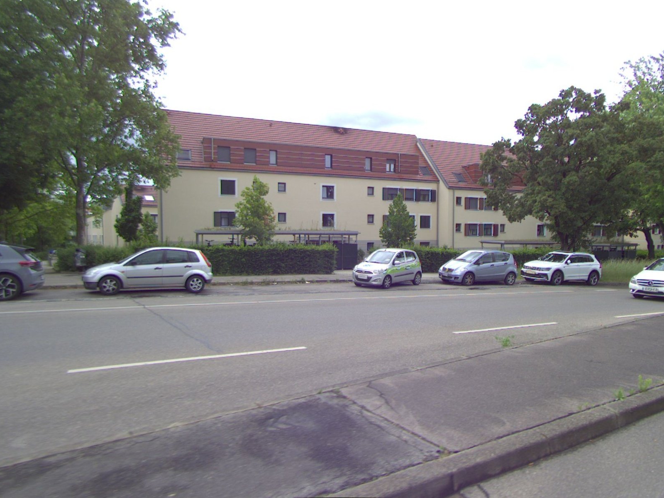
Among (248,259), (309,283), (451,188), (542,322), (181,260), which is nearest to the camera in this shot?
(542,322)

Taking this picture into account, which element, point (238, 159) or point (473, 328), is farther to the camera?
point (238, 159)

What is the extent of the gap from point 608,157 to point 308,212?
25.7 m

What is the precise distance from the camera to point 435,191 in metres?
45.4

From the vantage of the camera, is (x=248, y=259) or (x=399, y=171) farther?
(x=399, y=171)

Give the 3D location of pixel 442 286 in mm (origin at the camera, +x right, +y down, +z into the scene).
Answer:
(4381, 1435, 16041)

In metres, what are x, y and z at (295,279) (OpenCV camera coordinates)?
(-1.57, 1.27, 17.62)

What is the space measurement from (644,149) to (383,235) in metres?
18.9

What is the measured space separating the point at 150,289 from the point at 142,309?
4.22 m

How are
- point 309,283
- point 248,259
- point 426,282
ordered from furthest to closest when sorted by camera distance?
point 248,259 > point 426,282 > point 309,283

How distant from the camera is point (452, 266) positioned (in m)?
18.7

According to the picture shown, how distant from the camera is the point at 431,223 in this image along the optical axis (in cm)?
4547

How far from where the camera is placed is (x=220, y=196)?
37.6m

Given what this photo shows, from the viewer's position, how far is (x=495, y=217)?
152 ft

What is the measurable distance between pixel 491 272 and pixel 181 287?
1359 cm

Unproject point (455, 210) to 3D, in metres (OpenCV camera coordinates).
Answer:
(13.59, -4.06, 44.38)

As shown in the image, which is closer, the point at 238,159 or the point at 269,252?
the point at 269,252

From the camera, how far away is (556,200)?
2253 centimetres

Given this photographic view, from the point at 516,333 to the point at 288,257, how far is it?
18.1 m

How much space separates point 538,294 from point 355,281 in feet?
22.9

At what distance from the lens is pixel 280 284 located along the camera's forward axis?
15797mm

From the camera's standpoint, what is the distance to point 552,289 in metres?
15.6

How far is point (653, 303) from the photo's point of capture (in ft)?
38.3
